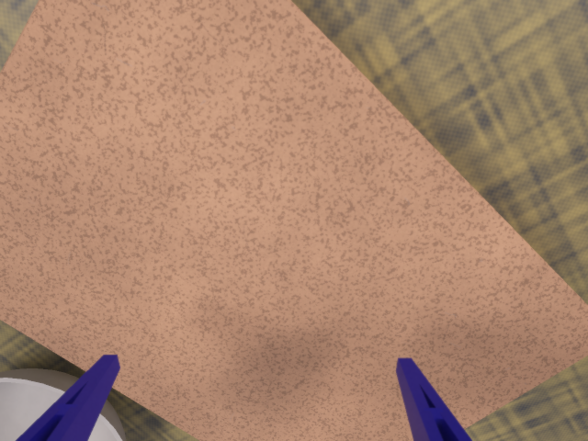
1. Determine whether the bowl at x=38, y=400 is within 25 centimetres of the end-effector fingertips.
yep
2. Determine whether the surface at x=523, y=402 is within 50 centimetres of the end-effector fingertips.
yep
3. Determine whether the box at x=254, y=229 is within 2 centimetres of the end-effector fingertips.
nope
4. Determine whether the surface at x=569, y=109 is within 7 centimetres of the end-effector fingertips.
nope
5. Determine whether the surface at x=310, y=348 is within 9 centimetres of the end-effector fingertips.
yep
